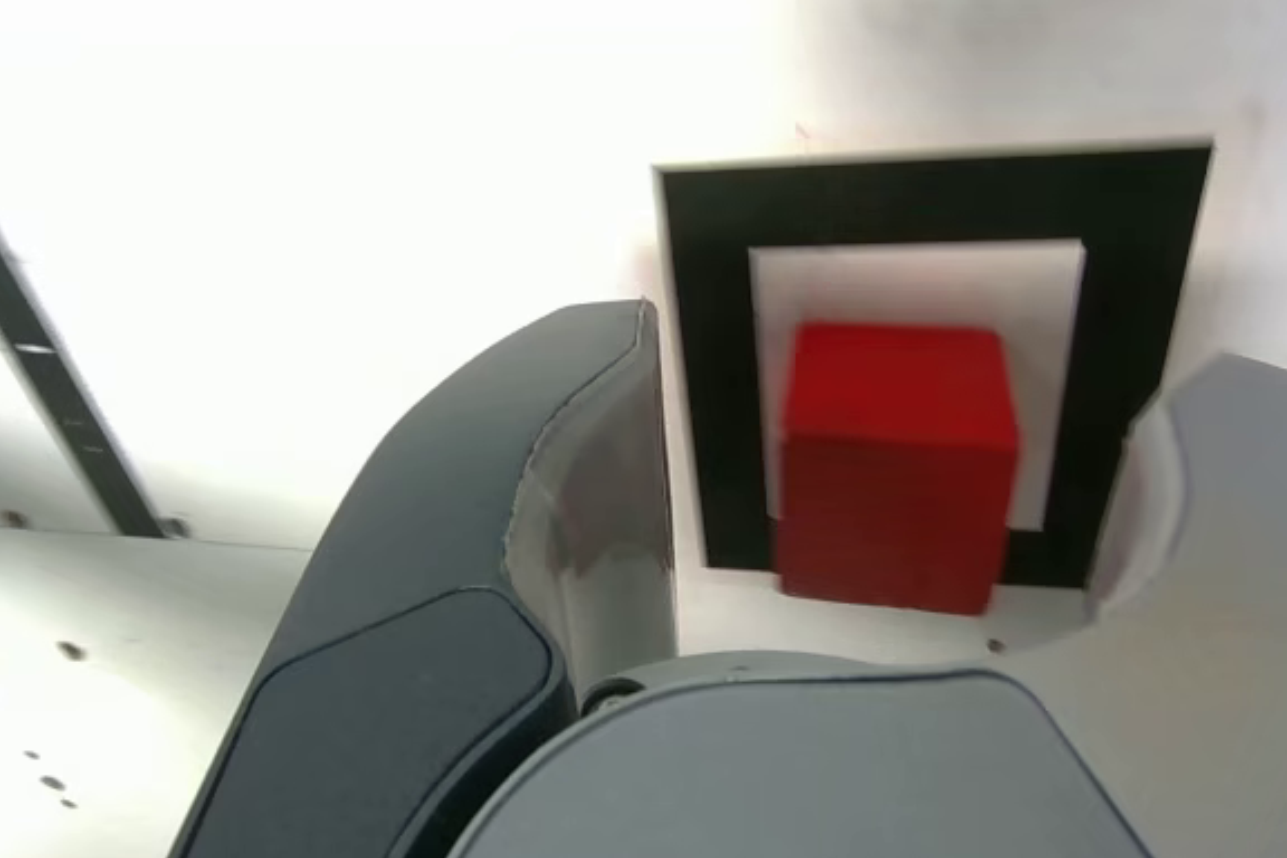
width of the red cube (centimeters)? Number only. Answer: 4.0
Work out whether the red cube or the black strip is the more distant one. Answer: black strip
